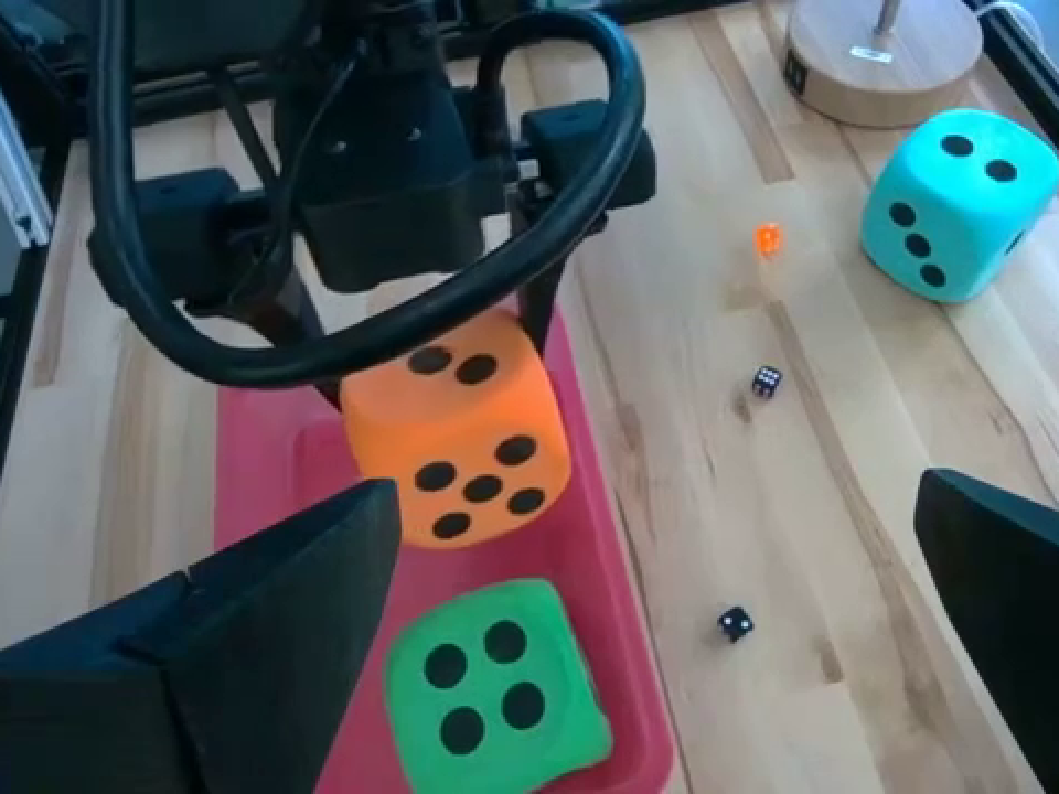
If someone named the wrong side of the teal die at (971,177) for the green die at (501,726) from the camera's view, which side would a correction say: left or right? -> Left.
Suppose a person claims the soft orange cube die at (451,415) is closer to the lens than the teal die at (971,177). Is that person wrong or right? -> Right.
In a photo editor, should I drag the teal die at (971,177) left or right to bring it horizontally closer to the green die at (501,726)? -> Left.
